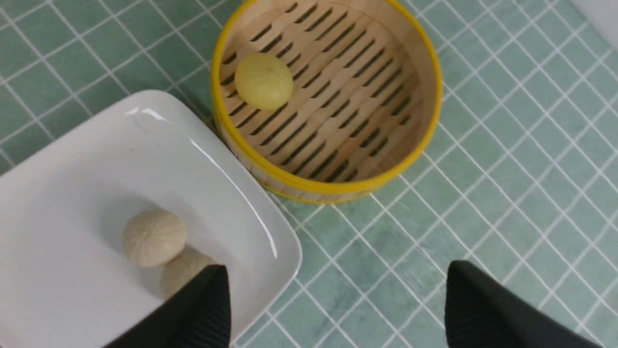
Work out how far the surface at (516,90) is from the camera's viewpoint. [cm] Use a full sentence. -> The photo places the surface at (516,90) at a depth of 53.5 centimeters.
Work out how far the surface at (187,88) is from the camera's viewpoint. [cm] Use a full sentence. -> The photo places the surface at (187,88) at a depth of 45.3 centimeters.
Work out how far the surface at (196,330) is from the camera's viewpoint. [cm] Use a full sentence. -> The photo places the surface at (196,330) at a depth of 9.2 centimeters.
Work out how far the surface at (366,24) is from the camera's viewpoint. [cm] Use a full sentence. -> The photo places the surface at (366,24) at a depth of 48.0 centimeters.
